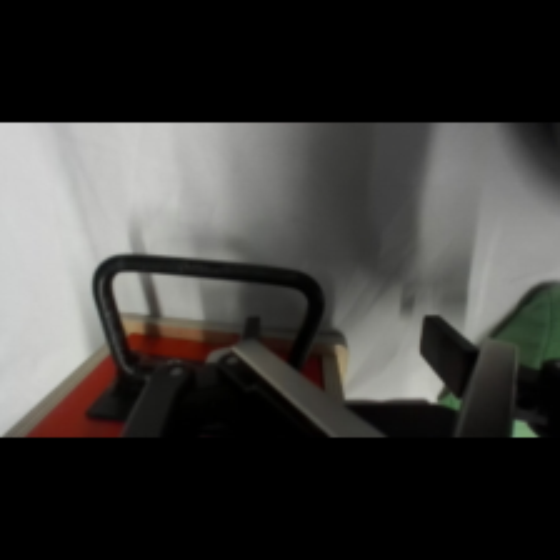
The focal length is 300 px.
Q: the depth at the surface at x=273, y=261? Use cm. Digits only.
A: 17.8
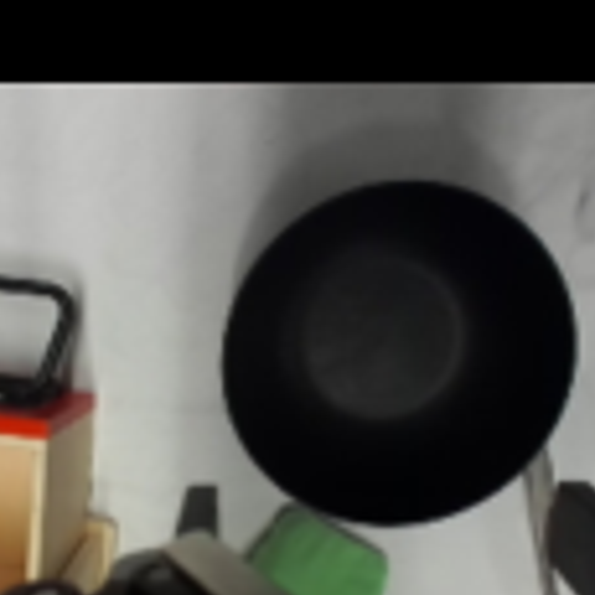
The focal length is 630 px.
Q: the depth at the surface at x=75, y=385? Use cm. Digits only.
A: 38.1
